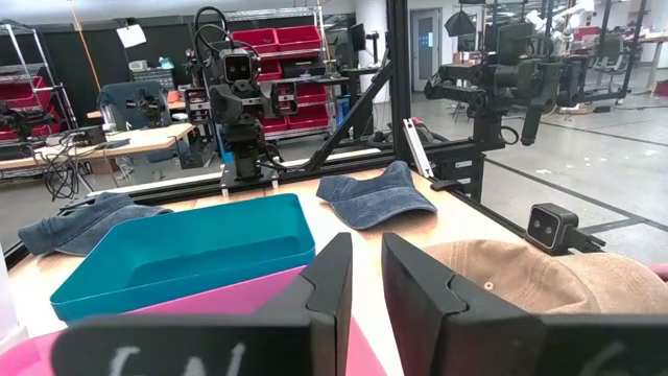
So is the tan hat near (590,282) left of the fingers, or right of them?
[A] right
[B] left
[A]
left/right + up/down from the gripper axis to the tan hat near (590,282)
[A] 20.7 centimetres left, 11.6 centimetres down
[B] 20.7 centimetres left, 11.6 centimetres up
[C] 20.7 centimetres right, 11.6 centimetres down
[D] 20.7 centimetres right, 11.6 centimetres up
[C]
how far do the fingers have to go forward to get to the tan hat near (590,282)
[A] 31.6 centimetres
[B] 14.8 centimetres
[B]
